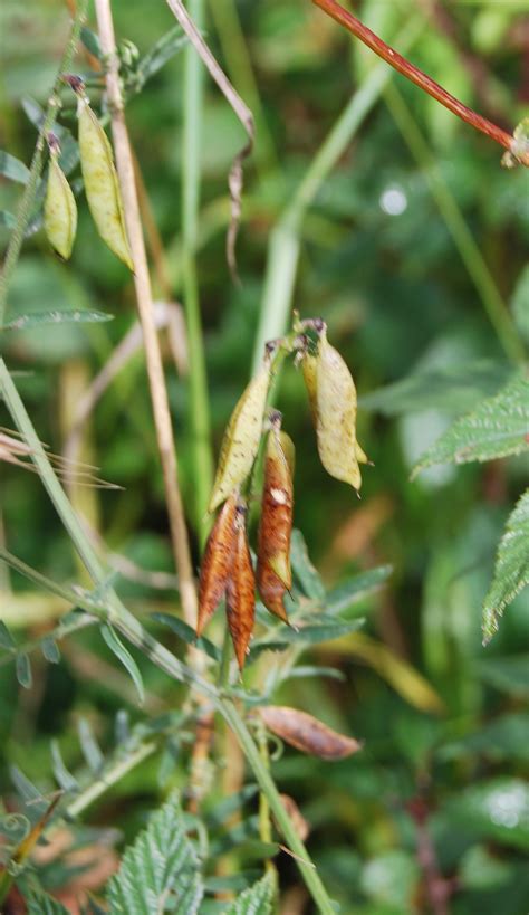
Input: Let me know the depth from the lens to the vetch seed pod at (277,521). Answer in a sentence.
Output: It's roughly 0.228 meters from the lens.
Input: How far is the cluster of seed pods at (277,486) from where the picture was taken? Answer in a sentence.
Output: The cluster of seed pods at (277,486) sits about 0.226 meters away.
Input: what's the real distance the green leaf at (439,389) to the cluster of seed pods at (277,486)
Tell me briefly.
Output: ~0.124 meters
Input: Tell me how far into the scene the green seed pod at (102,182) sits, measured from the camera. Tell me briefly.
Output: Roughly 0.234 meters.
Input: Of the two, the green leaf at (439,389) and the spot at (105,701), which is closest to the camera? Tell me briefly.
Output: The green leaf at (439,389), I think.
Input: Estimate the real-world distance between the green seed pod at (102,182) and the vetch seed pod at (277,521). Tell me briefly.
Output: 0.052 meters or so.
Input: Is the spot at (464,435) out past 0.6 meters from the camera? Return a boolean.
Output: false
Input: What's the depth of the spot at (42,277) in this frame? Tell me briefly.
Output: Approximately 0.486 meters.
